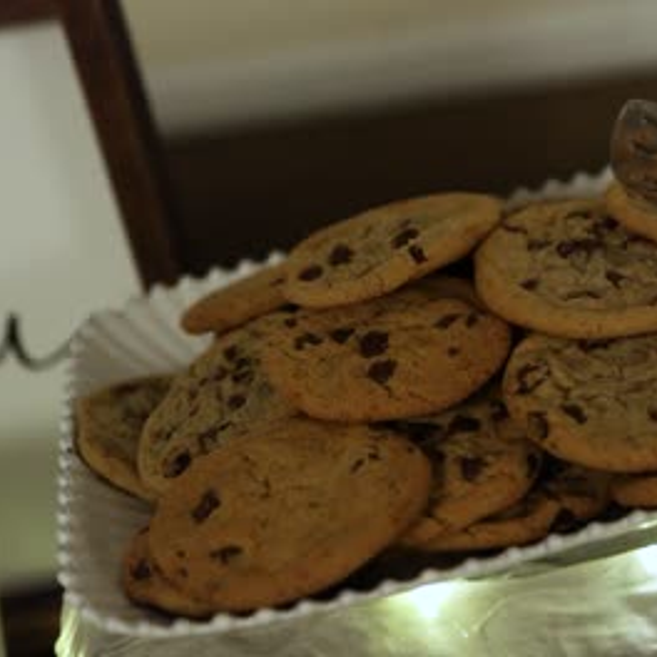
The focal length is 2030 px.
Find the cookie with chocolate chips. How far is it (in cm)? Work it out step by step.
Position in the image: (287, 513)
Endpoints: (153, 558), (429, 466)
Size in the image = √((429 − 153)² + (558 − 466)²) = 291 px
True size ≈ 7.6 cm
Depth = focal length × true size ÷ size in the image = 2030 × 7.6 ÷ 291 = 53.0 cm
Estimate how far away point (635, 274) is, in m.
0.573
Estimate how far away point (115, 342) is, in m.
0.630
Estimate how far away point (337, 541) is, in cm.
52.3
